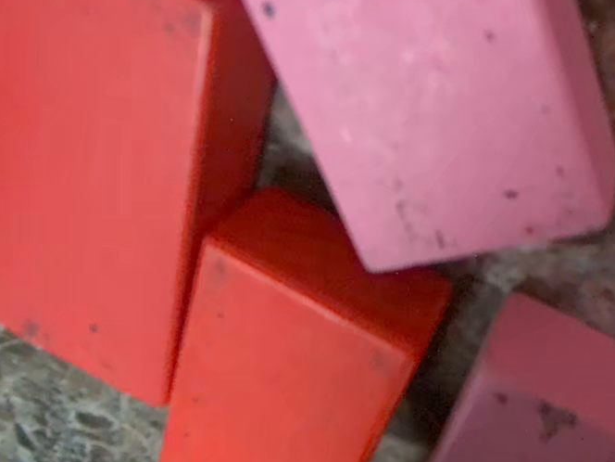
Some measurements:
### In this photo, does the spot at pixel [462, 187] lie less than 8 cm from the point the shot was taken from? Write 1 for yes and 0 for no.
1

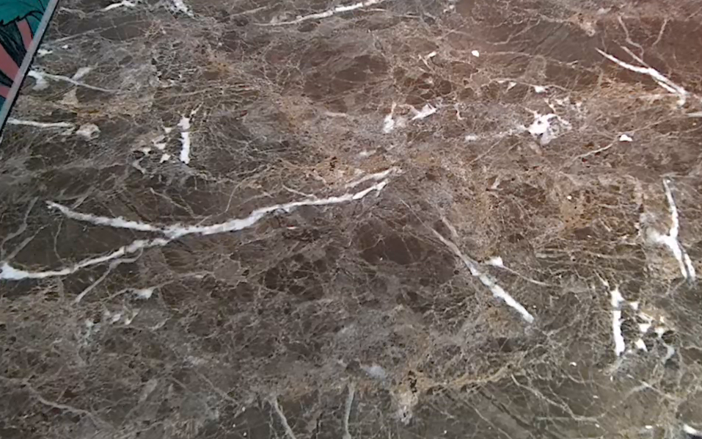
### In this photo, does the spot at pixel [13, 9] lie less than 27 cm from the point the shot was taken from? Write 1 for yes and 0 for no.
0

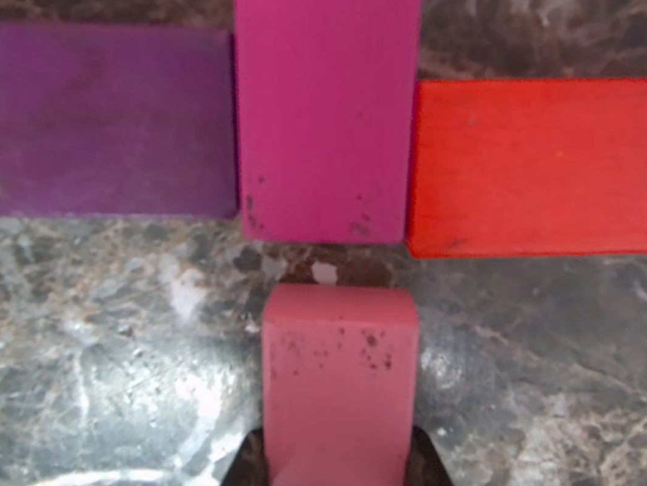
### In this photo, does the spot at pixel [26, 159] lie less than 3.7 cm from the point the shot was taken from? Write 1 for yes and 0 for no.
0

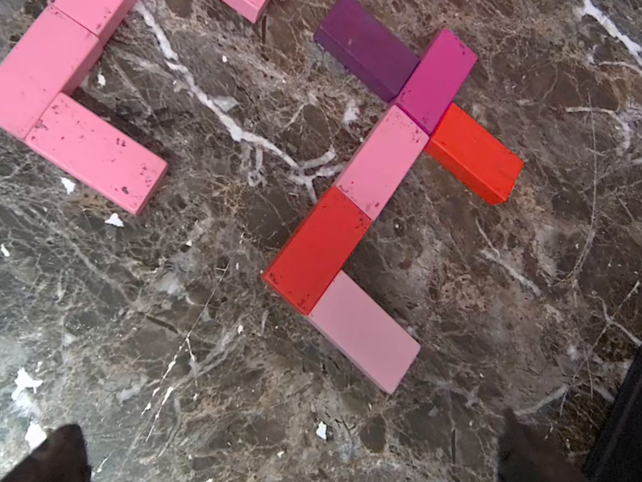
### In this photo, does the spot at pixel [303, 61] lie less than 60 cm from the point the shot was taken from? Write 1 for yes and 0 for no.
1

